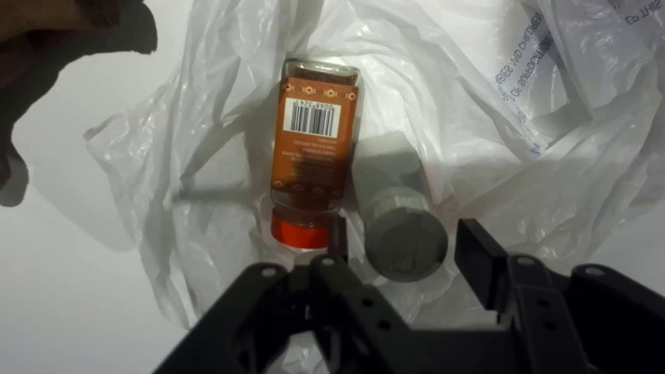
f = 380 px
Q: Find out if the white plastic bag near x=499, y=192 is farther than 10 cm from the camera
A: Yes
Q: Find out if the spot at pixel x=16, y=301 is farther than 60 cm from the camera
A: No
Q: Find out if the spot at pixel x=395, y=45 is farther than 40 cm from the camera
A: No
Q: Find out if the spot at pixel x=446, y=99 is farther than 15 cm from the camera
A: Yes
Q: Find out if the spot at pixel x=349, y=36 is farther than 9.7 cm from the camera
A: Yes
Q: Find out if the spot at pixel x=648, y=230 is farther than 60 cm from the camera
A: No
